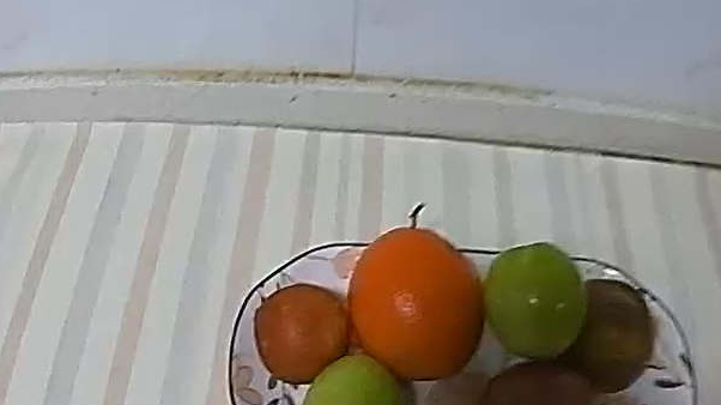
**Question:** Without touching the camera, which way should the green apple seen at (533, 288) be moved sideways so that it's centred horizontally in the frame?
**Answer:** left

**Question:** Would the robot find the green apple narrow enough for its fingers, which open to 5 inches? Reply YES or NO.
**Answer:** YES

